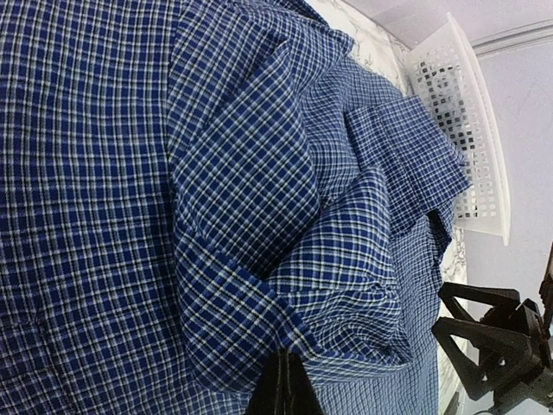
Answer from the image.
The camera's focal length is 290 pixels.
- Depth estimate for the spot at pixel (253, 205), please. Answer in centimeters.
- Approximately 14.9 centimeters.
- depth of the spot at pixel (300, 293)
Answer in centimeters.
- Approximately 12.0 centimeters.
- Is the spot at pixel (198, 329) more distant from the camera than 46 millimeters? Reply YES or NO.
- YES.
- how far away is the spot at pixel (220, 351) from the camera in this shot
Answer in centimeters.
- Approximately 10.5 centimeters.
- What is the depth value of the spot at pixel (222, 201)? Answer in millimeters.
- Approximately 141 millimeters.
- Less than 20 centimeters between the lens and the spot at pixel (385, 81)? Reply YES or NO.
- NO.
